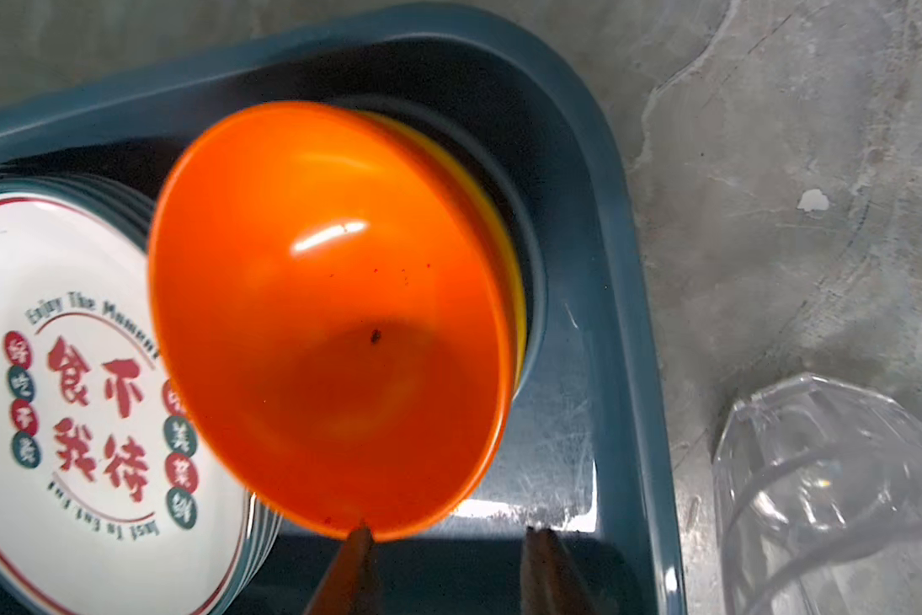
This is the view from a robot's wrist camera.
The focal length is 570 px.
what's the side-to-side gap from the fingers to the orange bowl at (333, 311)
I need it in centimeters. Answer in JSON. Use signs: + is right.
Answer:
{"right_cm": -3.6}
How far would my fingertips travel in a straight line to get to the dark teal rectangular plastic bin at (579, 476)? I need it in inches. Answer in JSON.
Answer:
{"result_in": 5.7}
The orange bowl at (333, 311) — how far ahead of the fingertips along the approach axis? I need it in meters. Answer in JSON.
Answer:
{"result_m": 0.098}
